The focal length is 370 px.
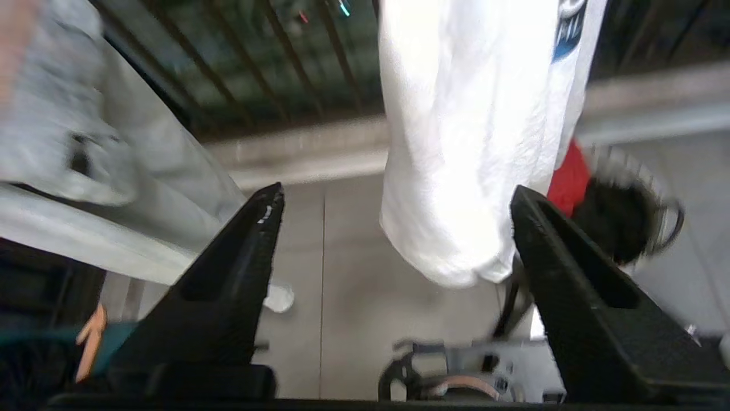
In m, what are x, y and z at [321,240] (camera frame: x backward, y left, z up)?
(-1.399, 0.163, -0.114)

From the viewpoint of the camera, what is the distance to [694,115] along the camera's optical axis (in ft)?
3.865

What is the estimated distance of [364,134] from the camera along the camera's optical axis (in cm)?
127.3

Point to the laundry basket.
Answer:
(656, 188)

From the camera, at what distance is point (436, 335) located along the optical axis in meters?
1.192

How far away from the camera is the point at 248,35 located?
1023 millimetres

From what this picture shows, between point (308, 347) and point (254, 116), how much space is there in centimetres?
84.2

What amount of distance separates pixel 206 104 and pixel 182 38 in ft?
0.962

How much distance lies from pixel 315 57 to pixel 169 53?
0.429 metres

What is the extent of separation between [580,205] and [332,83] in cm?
81.2

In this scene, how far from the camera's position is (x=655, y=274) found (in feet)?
3.740

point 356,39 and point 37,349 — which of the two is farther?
point 356,39

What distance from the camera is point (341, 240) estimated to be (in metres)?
1.382

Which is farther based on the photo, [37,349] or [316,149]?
[316,149]

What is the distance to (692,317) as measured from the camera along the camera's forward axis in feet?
3.541

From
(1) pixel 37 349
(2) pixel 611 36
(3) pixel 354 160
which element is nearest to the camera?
(1) pixel 37 349

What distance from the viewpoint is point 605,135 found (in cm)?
125.7

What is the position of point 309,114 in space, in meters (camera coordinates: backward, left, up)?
(-1.318, 0.198, 0.339)
